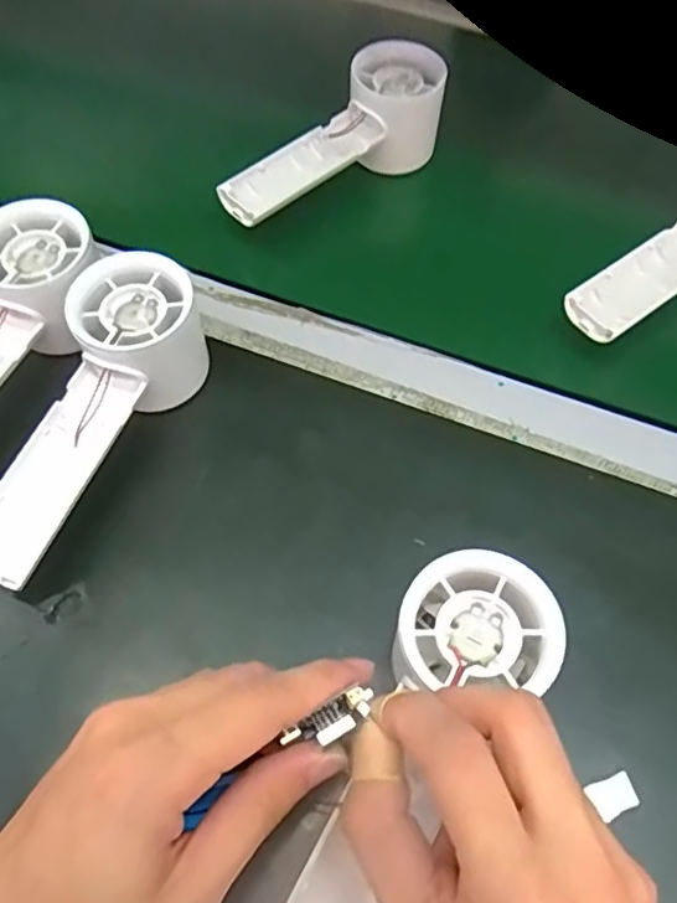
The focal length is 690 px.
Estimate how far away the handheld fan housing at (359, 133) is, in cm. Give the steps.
Edge pixels: (245, 227), (432, 49)
True size ≈ 15.7 cm
Apparent size = √((432 − 245)² + (227 − 49)²) = 258 px
Depth = focal length × true size / apparent size = 690 × 15.7 / 258 = 42.0 cm
